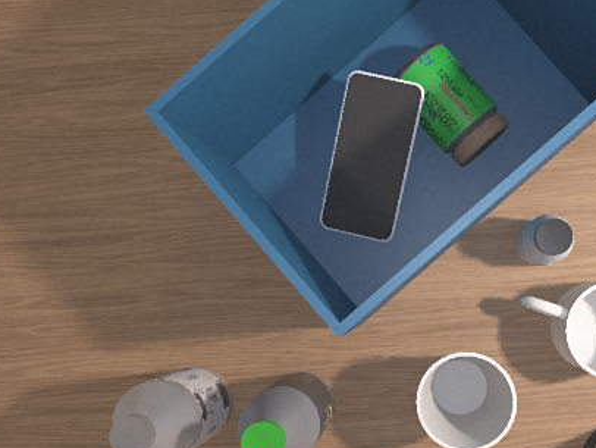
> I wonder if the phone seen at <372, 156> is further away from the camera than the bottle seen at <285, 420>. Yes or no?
Yes.
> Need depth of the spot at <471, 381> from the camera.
Approx. 69.6 centimeters.
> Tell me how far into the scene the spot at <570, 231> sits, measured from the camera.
Approx. 61.0 centimeters.
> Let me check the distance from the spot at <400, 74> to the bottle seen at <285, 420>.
Approx. 31.2 centimeters.
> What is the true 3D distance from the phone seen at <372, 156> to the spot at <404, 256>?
Approx. 10.3 centimeters.
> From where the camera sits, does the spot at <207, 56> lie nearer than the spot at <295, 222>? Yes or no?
Yes.
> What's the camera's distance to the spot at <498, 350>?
Approx. 69.9 centimeters.
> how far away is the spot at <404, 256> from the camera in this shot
Approx. 71.7 centimeters.
